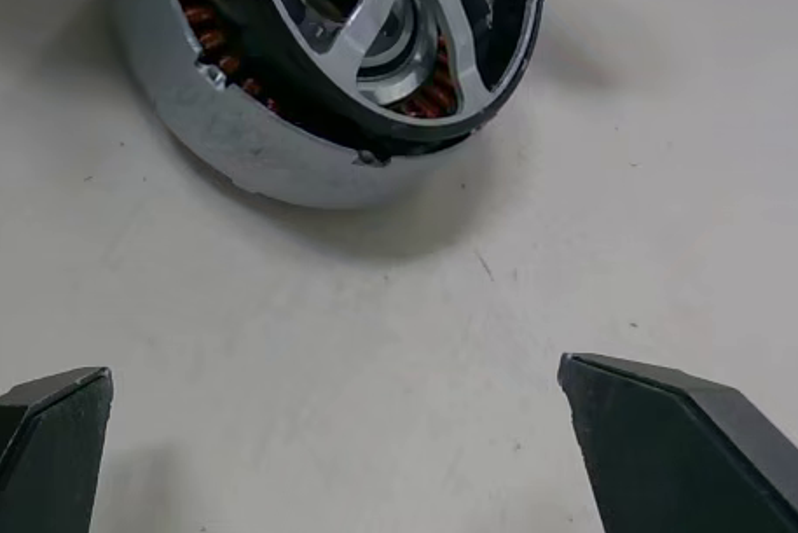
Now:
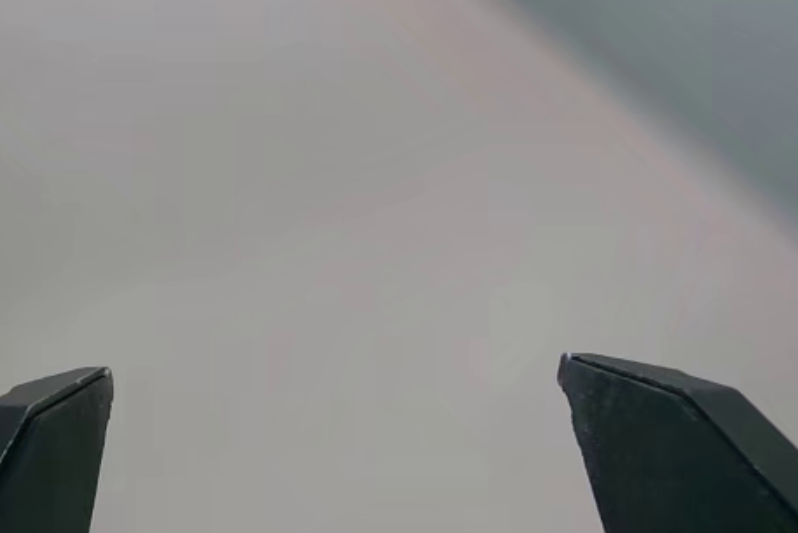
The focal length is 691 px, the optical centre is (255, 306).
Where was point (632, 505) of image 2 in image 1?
on the gripper
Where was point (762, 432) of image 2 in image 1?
on the gripper
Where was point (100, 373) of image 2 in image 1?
on the gripper
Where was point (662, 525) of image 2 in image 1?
on the gripper
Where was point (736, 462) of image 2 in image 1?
on the gripper
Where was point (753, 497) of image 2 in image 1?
on the gripper
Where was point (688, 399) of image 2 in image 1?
on the gripper
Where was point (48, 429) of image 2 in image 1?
on the gripper
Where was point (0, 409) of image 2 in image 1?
on the gripper
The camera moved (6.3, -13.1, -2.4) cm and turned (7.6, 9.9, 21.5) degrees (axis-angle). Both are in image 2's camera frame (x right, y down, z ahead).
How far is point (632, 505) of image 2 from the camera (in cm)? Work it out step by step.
In image 1: it moves with the camera, so can't triangulate
Depth by eye ≈ 8.6 cm
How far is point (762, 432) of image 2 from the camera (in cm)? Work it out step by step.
In image 1: it moves with the camera, so can't triangulate
Depth by eye ≈ 7.2 cm
